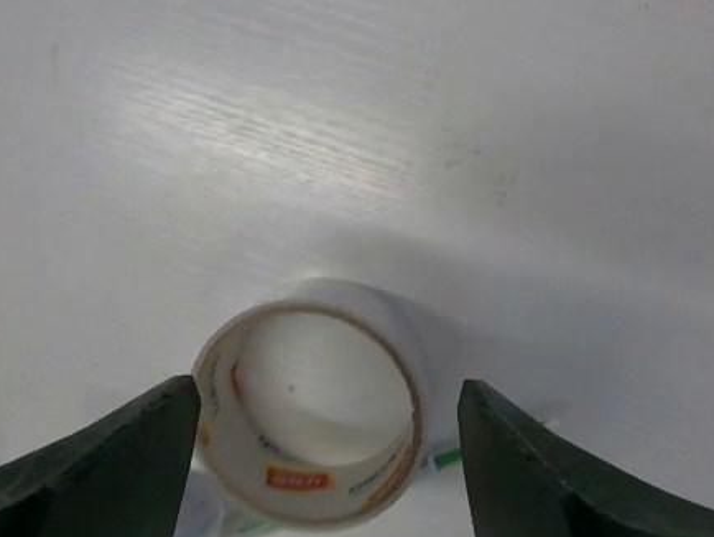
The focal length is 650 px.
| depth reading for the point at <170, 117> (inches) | 10.0 |
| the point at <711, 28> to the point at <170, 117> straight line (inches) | 7.8 |
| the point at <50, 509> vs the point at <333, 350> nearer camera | point at <50, 509> |
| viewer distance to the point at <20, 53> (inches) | 10.2 |
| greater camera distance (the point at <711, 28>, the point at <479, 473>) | point at <711, 28> |
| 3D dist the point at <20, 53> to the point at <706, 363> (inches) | 11.5 |
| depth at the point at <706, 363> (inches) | 9.5 |
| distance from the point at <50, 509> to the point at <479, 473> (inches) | 3.1 |
